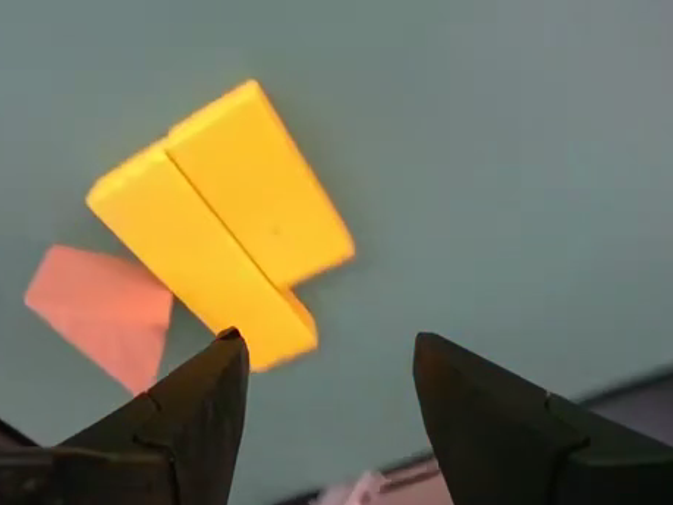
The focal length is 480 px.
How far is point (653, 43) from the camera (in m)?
0.138
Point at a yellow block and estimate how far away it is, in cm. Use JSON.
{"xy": [144, 198], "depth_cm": 13.8}
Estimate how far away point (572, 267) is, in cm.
19.2
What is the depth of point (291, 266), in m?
0.158
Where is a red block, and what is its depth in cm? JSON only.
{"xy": [96, 294], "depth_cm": 15.4}
